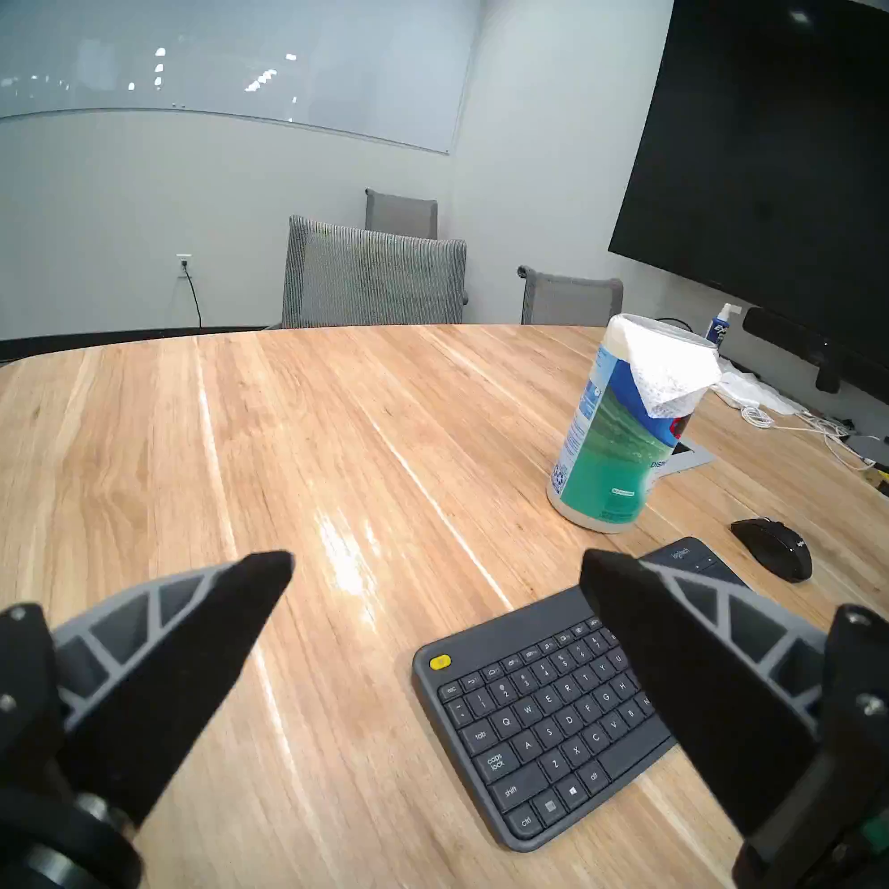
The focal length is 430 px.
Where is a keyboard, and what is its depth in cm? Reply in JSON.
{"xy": [541, 714], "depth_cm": 26.6}
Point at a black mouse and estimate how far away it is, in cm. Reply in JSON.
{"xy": [776, 547], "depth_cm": 45.6}
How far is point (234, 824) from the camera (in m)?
0.19
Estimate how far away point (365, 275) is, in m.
1.05
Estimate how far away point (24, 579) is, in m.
0.28
